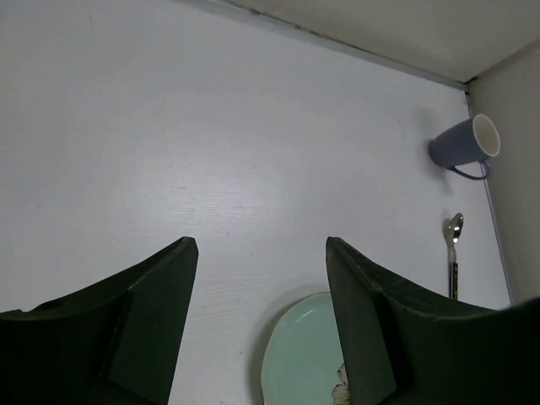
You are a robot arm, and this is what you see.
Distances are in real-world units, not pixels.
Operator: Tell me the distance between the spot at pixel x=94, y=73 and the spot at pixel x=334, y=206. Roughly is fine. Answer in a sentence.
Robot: The spot at pixel x=94, y=73 and the spot at pixel x=334, y=206 are 37 cm apart.
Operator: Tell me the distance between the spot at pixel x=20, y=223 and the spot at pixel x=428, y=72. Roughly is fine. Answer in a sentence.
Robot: The spot at pixel x=20, y=223 and the spot at pixel x=428, y=72 are 80 cm apart.
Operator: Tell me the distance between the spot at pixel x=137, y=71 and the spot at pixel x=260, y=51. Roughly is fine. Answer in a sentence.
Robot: The spot at pixel x=137, y=71 and the spot at pixel x=260, y=51 are 20 cm apart.
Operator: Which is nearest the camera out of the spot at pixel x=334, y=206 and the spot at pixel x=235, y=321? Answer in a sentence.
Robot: In the comparison between the spot at pixel x=334, y=206 and the spot at pixel x=235, y=321, the closer to the camera is the spot at pixel x=235, y=321.
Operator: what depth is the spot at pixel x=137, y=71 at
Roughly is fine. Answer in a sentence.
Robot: In this image, the depth of the spot at pixel x=137, y=71 is roughly 41 cm.
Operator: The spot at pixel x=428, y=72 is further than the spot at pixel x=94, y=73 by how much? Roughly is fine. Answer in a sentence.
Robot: The depth of the spot at pixel x=428, y=72 minus the depth of the spot at pixel x=94, y=73 comes out to 36 cm.
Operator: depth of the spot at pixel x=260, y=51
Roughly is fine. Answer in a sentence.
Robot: The camera sees the spot at pixel x=260, y=51 at a depth of 51 cm.
